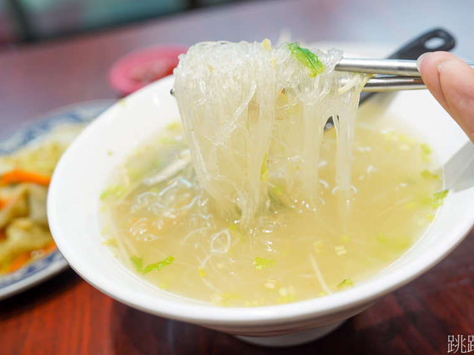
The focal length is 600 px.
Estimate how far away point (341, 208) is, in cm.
28.9
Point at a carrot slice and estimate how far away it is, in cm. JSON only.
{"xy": [24, 177], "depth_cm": 38.0}
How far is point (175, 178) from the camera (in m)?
0.327
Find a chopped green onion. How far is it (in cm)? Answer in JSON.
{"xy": [150, 266], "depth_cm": 26.8}
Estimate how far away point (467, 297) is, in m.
0.280
